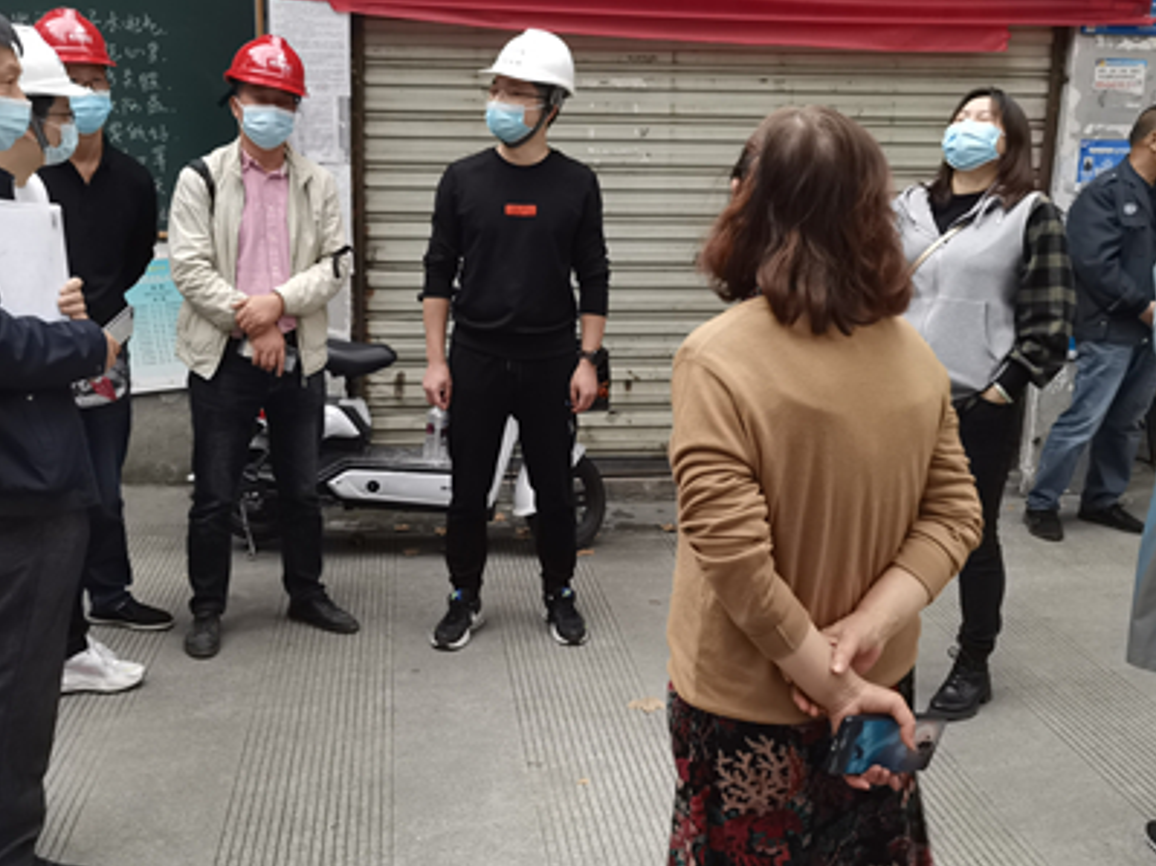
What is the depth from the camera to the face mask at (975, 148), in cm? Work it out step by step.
Opposite edges: (941, 144), (998, 144)
Actual size across the line of sight ≈ 14.3 cm
Size in pixels = 998 - 941 = 57 px
Focal length ≈ 1360 px
Depth = focal length × actual size / size in pixels = 1360 × 14.3 / 57 = 341.2 cm
